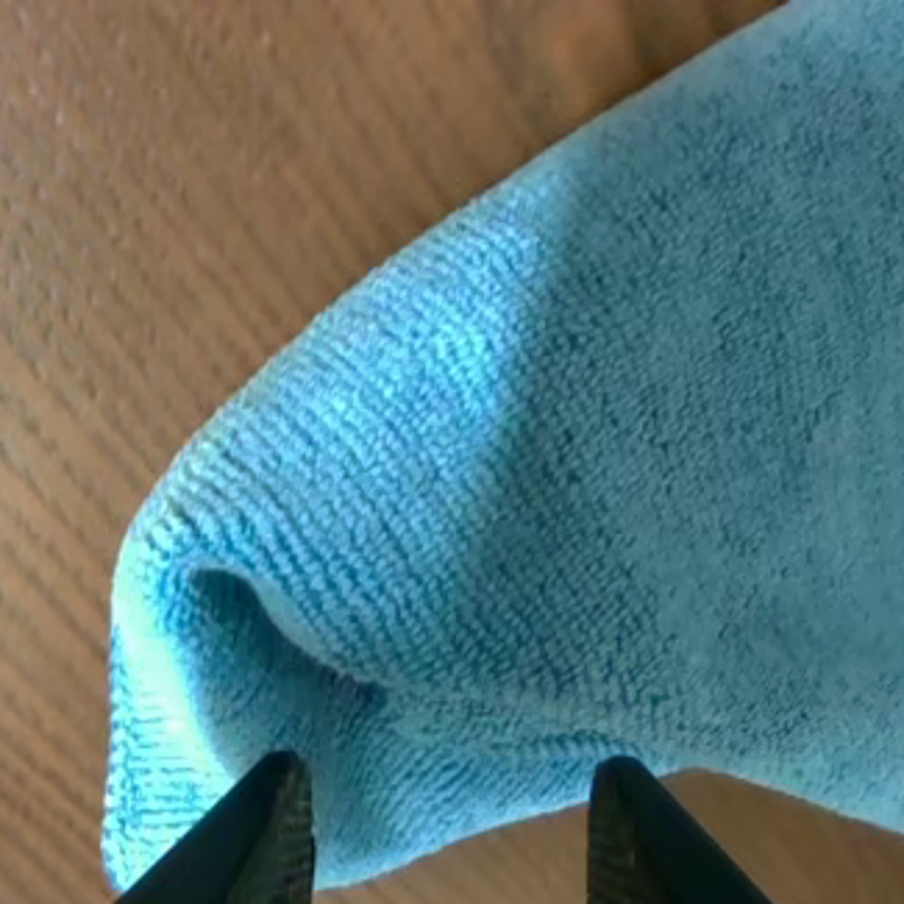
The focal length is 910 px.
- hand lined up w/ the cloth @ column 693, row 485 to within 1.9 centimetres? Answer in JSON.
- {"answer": false}
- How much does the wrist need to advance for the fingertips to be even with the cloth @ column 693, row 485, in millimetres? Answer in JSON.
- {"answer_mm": 39}
